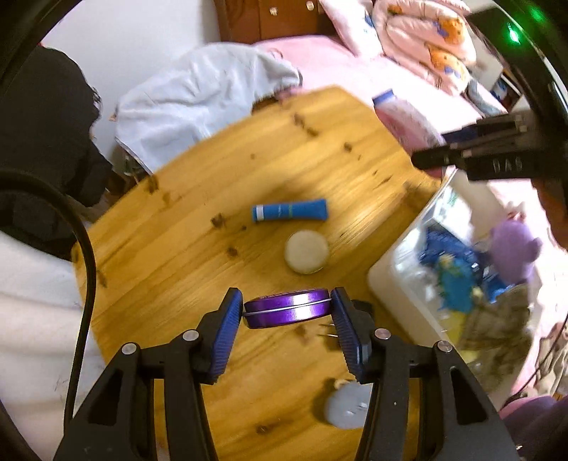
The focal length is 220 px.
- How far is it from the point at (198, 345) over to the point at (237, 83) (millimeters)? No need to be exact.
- 650 millimeters
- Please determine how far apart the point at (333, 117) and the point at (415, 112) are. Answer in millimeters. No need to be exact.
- 245 millimeters
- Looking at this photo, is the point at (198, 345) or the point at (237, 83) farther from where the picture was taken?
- the point at (237, 83)
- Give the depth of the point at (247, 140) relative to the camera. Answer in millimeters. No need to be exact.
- 331 millimeters
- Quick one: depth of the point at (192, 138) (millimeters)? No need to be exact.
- 497 millimeters
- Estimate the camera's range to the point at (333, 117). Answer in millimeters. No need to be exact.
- 352 millimeters
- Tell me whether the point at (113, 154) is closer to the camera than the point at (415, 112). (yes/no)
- no
